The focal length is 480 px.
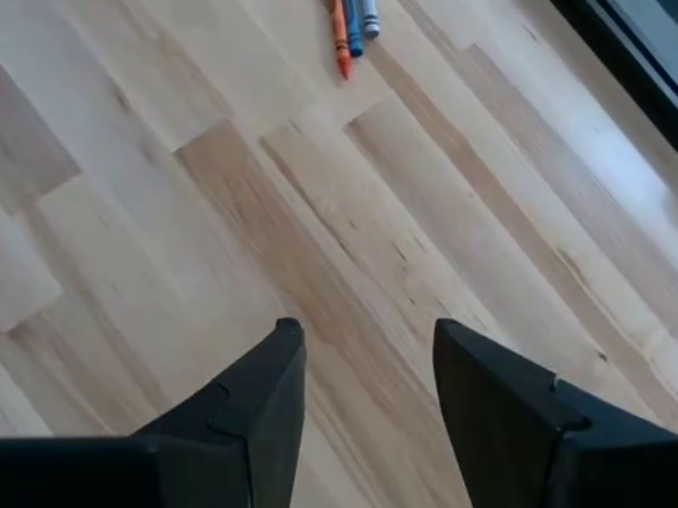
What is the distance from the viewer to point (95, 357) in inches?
9.44

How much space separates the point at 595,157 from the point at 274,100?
21.4 cm

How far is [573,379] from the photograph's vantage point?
286mm

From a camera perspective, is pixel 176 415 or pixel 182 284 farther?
pixel 182 284

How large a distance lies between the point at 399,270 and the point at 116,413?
0.17 m

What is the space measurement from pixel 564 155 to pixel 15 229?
0.33 meters

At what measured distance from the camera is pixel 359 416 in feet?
0.85

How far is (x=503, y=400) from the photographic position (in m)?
0.07

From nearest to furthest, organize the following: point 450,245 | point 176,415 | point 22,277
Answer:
point 176,415 < point 22,277 < point 450,245

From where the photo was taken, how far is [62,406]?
233 mm

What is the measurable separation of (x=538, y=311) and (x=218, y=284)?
191mm

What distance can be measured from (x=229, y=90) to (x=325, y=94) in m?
0.06

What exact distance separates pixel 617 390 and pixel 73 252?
32.5 centimetres

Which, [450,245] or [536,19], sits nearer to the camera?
[450,245]

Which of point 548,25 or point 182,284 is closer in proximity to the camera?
point 182,284

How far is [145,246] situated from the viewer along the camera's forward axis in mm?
254

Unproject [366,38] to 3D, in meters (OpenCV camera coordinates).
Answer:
(0.018, -0.137, 0.302)

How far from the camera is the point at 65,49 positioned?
26.6 centimetres

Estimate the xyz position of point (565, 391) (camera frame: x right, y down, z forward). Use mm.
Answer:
(34, 21, 71)

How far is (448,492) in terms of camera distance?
260mm

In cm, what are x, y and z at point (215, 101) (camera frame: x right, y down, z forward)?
(-7.2, -8.9, 27.7)

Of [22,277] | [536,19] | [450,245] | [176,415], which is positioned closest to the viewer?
[176,415]

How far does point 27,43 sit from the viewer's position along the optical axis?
26.2 centimetres
